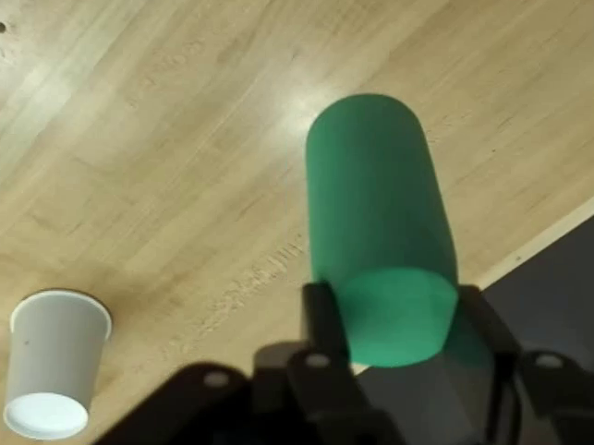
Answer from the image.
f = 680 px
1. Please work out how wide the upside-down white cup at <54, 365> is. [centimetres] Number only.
6.5
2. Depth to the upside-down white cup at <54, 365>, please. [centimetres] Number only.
48.4
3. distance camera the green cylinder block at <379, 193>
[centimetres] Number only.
17.3
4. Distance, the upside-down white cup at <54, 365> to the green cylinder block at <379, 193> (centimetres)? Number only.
37.2
